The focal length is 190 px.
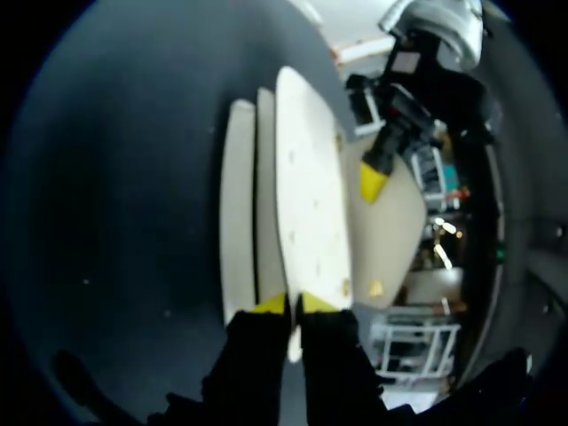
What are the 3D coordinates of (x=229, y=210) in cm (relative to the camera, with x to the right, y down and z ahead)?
(-4.7, -0.7, 13.4)

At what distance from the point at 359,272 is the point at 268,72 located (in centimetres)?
26.7

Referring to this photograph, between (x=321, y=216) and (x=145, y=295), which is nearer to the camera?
(x=145, y=295)

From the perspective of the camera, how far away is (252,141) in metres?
0.154

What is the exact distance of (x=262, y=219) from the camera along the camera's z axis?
15.8 centimetres

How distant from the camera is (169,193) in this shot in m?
0.097

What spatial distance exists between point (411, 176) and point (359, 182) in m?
0.064

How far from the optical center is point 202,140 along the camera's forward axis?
0.118 metres

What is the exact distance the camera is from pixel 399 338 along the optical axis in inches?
100.52

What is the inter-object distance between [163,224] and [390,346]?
416.4cm

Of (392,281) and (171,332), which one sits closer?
(171,332)

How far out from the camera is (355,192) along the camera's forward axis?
0.668ft

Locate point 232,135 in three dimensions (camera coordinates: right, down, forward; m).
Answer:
(-0.049, -0.070, 0.139)

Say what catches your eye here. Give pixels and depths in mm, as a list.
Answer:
- bag (238, 209): 141 mm

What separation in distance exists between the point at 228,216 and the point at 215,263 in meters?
0.035

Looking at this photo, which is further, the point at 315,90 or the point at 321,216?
the point at 315,90

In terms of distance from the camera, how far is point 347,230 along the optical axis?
0.616 feet

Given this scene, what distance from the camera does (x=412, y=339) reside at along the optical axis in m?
2.404
